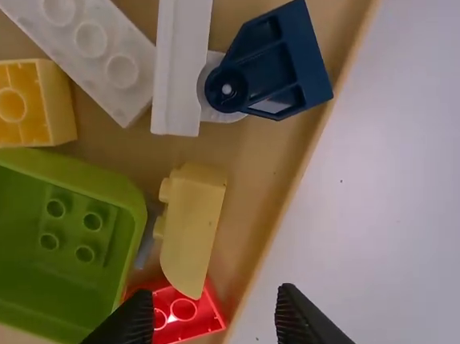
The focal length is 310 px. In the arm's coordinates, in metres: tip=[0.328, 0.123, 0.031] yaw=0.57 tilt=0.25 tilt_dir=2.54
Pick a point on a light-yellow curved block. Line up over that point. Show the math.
Light-yellow curved block: at (192, 222)
Spot straight below the gripper: (227, 234)
Error right in the image ≈ -0.010 m
Error up in the image ≈ 0.017 m
Image right, in the arm's axes = (cos(yaw), sin(yaw)) = (cos(0.57), sin(0.57)) = (0.842, 0.540)
Image up, in the arm's axes = (-sin(yaw), cos(yaw)) = (-0.540, 0.842)
Move = error right × image right + error up × image up = -0.010 × (0.842, 0.540) + 0.017 × (-0.540, 0.842) = (-0.018, 0.009) m
Goal = tip + move = (0.328, 0.123) + (-0.018, 0.009) = (0.310, 0.132) m
Distance to move = √((-0.018)² + 0.009²) = 0.02012 m
Lined up before the move (within 0.02 m)? 0.02012 ≥ 0.02, so no
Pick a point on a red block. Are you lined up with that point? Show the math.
Red block: at (184, 312)
Spot straight below the gripper: (227, 234)
Error right in the image ≈ -0.021 m
Error up in the image ≈ -0.038 m
Image right, in the arm's axes = (cos(yaw), sin(yaw)) = (cos(0.57), sin(0.57)) = (0.842, 0.540)
Image up, in the arm's axes = (-sin(yaw), cos(yaw)) = (-0.540, 0.842)
Move = error right × image right + error up × image up = -0.021 × (0.842, 0.540) + (-0.038) × (-0.540, 0.842) = (0.003, -0.043) m
Goal = tip + move = (0.328, 0.123) + (0.003, -0.043) = (0.331, 0.080) m
Distance to move = √(0.003² + (-0.043)²) = 0.043 m
Lined up (within 0.02 m)? 0.043 ≥ 0.02, so no
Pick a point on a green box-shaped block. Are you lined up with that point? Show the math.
Green box-shaped block: at (42, 236)
Spot straight below the gripper: (227, 234)
Error right in the image ≈ -0.078 m
Error up in the image ≈ 0.006 m
Image right, in the arm's axes = (cos(yaw), sin(yaw)) = (cos(0.57), sin(0.57)) = (0.842, 0.540)
Image up, in the arm's axes = (-sin(yaw), cos(yaw)) = (-0.540, 0.842)
Move = error right × image right + error up × image up = -0.078 × (0.842, 0.540) + 0.006 × (-0.540, 0.842) = (-0.069, -0.037) m
Goal = tip + move = (0.328, 0.123) + (-0.069, -0.037) = (0.259, 0.086) m
Distance to move = √((-0.069)² + (-0.037)²) = 0.078 m
Lined up (within 0.02 m)? 0.078 ≥ 0.02, so no
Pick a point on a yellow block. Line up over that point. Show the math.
Yellow block: at (11, 103)
Spot straight below the gripper: (227, 234)
Error right in the image ≈ -0.082 m
Error up in the image ≈ 0.062 m
Image right, in the arm's axes = (cos(yaw), sin(yaw)) = (cos(0.57), sin(0.57)) = (0.842, 0.540)
Image up, in the arm's axes = (-sin(yaw), cos(yaw)) = (-0.540, 0.842)
Move = error right × image right + error up × image up = -0.082 × (0.842, 0.540) + 0.062 × (-0.540, 0.842) = (-0.103, 0.008) m
Goal = tip + move = (0.328, 0.123) + (-0.103, 0.008) = (0.225, 0.131) m
Distance to move = √((-0.103)² + 0.008²) = 0.103 m
Lined up before the move (within 0.02 m)? 0.103 ≥ 0.02, so no
